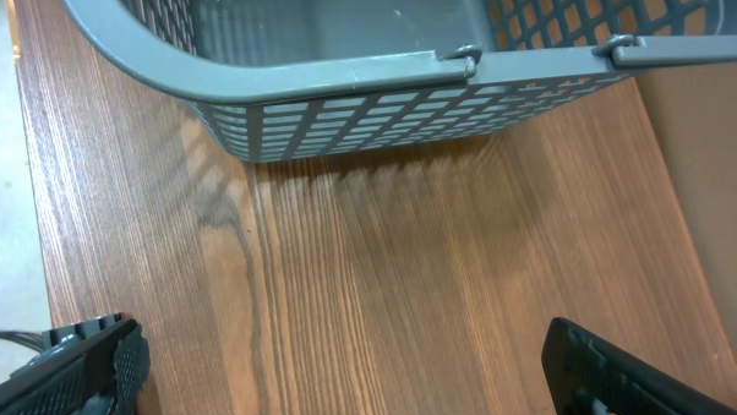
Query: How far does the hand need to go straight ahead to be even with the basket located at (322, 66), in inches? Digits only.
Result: 4.3
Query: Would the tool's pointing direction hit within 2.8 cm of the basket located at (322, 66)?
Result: no
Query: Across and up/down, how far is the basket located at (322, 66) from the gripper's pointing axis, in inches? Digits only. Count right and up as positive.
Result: (-0.4, 1.9)
